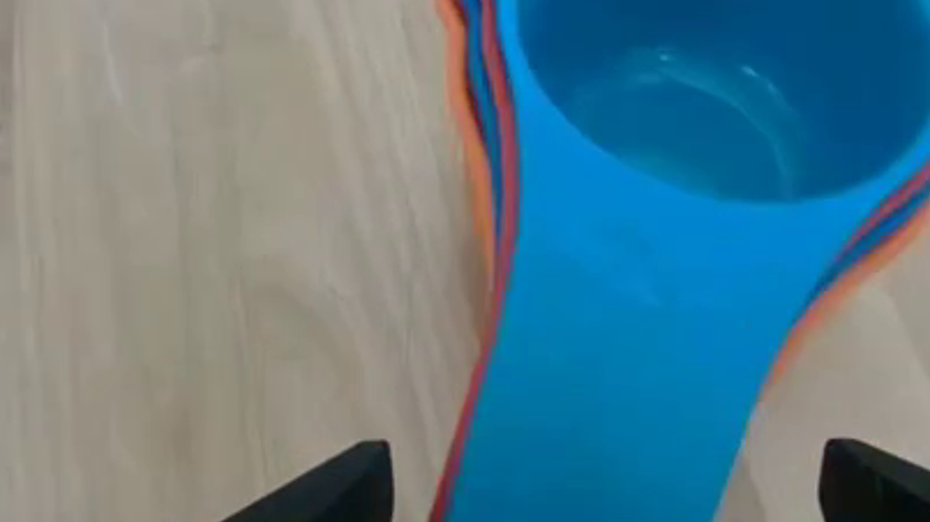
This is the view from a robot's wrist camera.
Query: In this image, how far are the gripper's fingertips from the light blue cup? Tell me briefly.
Result: Something like 0.08 m.
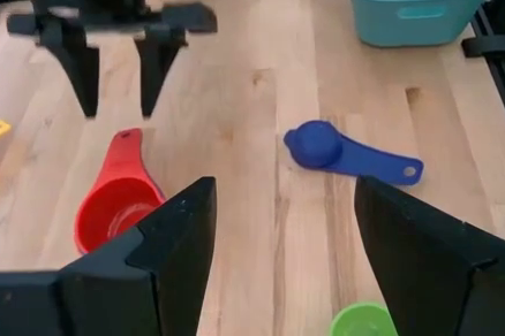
Query: In this image, how far are the gripper's fingertips from the red cup? Tell me briefly.
Result: Something like 0.27 m.
